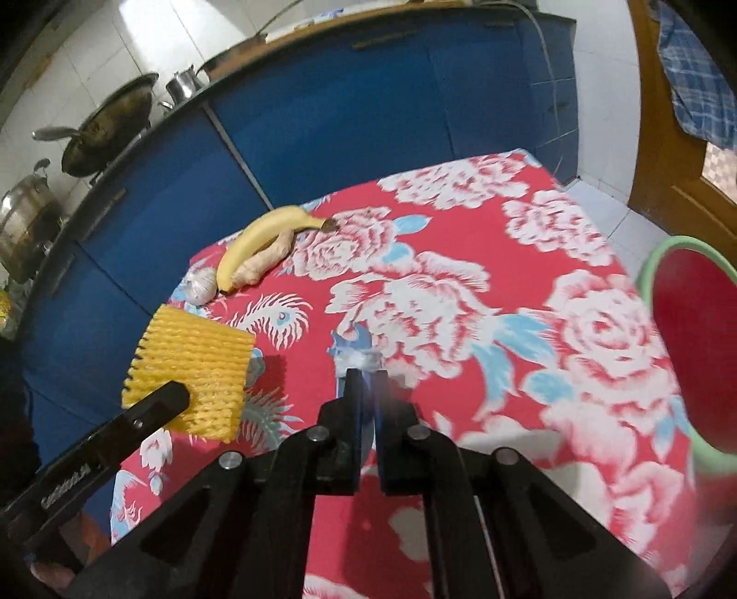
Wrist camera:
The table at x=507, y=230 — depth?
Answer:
22 cm.
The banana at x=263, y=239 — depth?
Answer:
33 cm.
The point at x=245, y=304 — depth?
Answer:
29 cm.
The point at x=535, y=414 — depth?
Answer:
13 cm.
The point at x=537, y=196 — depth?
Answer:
24 cm.
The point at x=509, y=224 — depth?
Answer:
23 cm.
